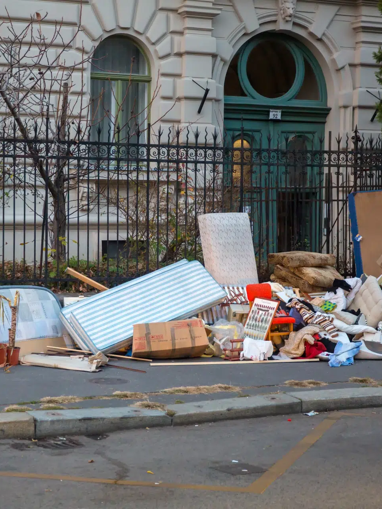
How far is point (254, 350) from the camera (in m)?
8.336
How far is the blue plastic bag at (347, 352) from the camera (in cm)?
827.3
